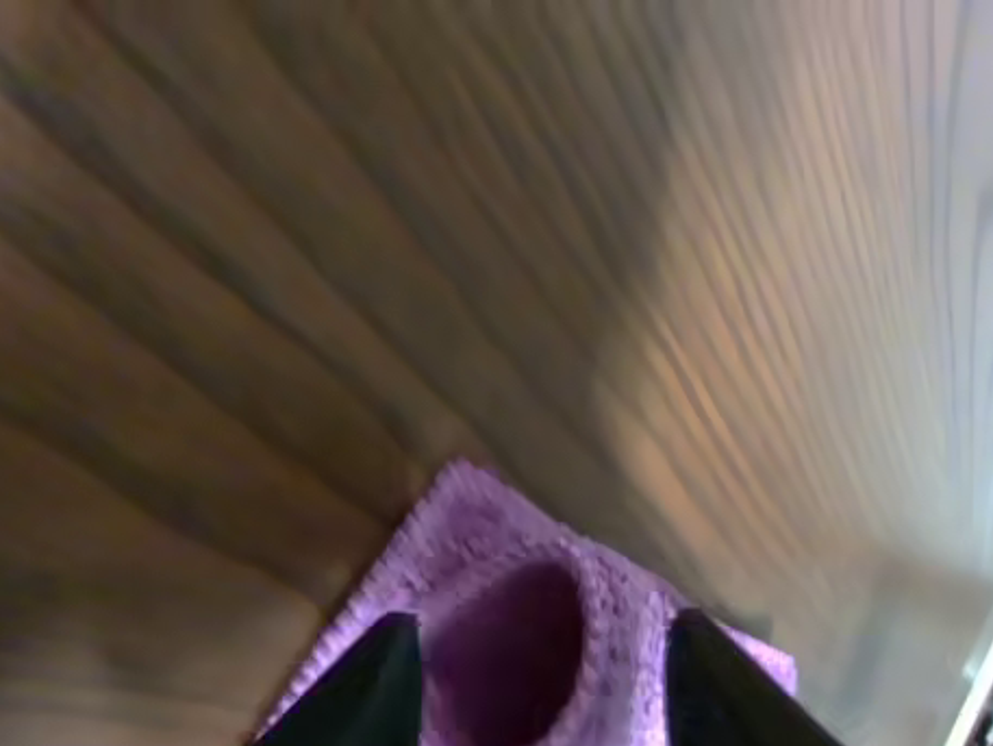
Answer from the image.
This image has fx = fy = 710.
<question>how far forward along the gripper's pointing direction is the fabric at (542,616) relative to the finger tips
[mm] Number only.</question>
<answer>19</answer>
